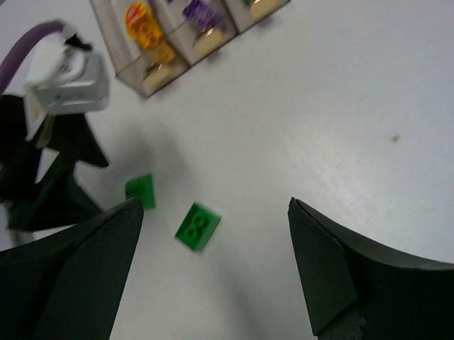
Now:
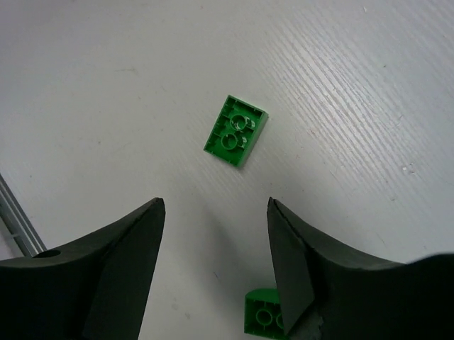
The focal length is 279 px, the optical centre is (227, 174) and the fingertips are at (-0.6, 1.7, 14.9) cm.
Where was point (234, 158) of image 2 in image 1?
[193, 244]
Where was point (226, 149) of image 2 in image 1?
[189, 237]
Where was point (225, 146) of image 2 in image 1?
[188, 236]
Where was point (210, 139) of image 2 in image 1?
[179, 230]
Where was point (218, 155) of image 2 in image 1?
[183, 241]
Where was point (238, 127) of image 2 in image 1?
[198, 224]
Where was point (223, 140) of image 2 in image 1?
[187, 231]
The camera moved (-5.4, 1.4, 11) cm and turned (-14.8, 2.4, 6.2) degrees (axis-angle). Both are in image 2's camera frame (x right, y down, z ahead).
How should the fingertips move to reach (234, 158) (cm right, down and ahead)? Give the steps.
In image 1: (193, 244)
Lens distortion: small
Without the rotation = (193, 244) rotated by (14.8, -2.4, -6.2) degrees = (186, 175)
Disparity in x = 186 - 234 = -48 px
Pixels from centre = 186 - 227 = -41 px
Depth = (focal length · move right - pixels from centre · move ahead) / disparity = (279 · (-5.4) - (-41) · 11) / (-48) = (-1506.6 - (-451)) / (-48) = -1055.6 / (-48) = 22.0 cm
Right of the camera = (x - centre x) · depth / focal length = (234 - 227) · 22.0 / 279 = 0.6 cm
Down from the camera = (y - centre y) · depth / focal length = (158 - 174) · 22.0 / 279 = -1.3 cm
From the fingertips = (right, down, depth) - fingertips = (0.6, -1.3, 22.0) - (-0.6, 1.7, 14.9) = (1.2, -3.0, 7.1) cm
Would closing now pinch that exact spot? no
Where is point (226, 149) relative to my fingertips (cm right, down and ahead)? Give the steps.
In image 1: (189, 237)
Lens distortion: small
Without the rotation = (189, 237) rotated by (14.8, -2.4, -6.2) degrees = (181, 168)
Disparity in x = 181 - 226 = -45 px
Pixels from centre = 181 - 227 = -46 px
Depth = (focal length · move right - pixels from centre · move ahead) / disparity = (279 · (-5.4) - (-46) · 11) / (-45) = (-1506.6 - (-506)) / (-45) = -1000.6 / (-45) = 22.2 cm
Right of the camera = (x - centre x) · depth / focal length = (226 - 227) · 22.2 / 279 = -0.1 cm
Down from the camera = (y - centre y) · depth / focal length = (149 - 174) · 22.2 / 279 = -2.0 cm
From the fingertips = (right, down, depth) - fingertips = (-0.1, -2.0, 22.2) - (-0.6, 1.7, 14.9) = (0.5, -3.7, 7.3) cm
Would closing now pinch that exact spot? no
